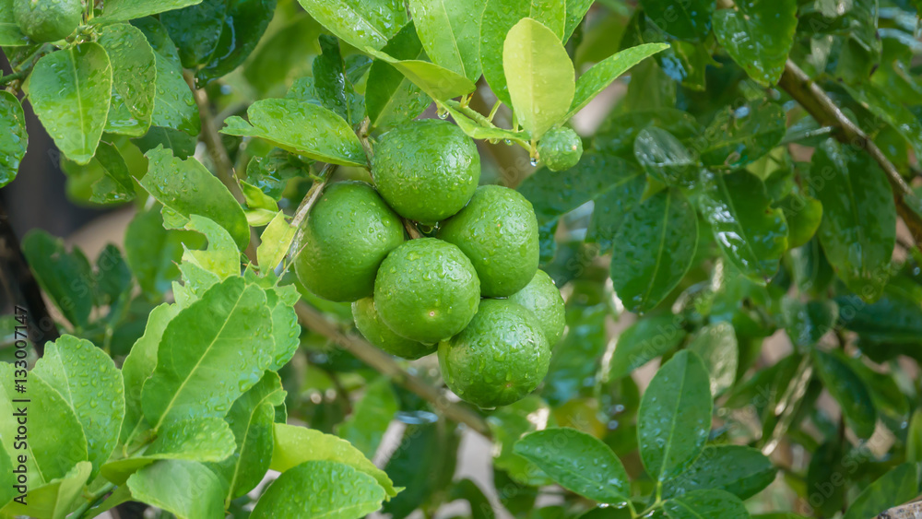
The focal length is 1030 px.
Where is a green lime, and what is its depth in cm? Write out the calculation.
Position in the image: (347, 241)
Edges: (323, 297), (370, 185)
Size in the image = √((370 - 323)² + (297 - 185)²) = 121 px
True size ≈ 4.4 cm
Distance = focal length × true size / size in the image = 1030 × 4.4 / 121 = 37.5 cm
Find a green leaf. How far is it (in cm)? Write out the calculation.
Position in the image: (855, 217)
Edges: (834, 141), (873, 300)
Size in the image = √((873 - 834)² + (300 - 141)²) = 164 px
True size ≈ 9.0 cm
Distance = focal length × true size / size in the image = 1030 × 9.0 / 164 = 56.5 cm
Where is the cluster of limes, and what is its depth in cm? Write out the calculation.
Position in the image: (439, 268)
Edges: (364, 182), (538, 382)
Size in the image = √((538 - 364)² + (382 - 182)²) = 265 px
True size ≈ 9.7 cm
Distance = focal length × true size / size in the image = 1030 × 9.7 / 265 = 37.7 cm
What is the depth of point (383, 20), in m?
0.396
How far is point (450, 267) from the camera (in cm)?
36.4
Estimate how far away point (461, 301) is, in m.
0.365
